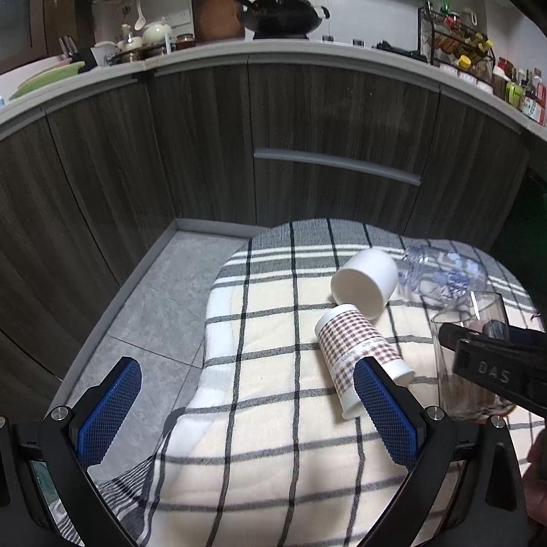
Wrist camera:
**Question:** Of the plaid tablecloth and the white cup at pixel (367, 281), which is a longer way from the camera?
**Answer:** I'd go with the white cup.

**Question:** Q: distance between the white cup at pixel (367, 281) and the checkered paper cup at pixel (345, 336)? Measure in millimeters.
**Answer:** About 69 mm, straight-line.

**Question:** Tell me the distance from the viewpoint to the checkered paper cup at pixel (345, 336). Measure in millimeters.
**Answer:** Looks like 210 mm.

